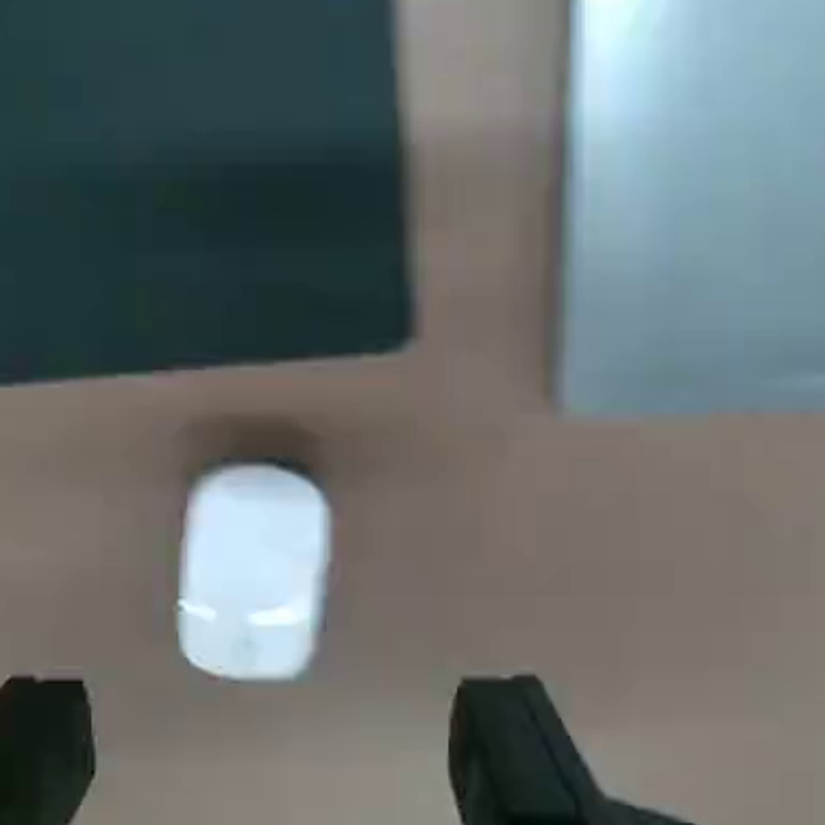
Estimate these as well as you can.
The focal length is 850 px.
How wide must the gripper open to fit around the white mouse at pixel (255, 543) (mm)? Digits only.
60
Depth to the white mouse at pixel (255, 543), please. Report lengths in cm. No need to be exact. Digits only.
35
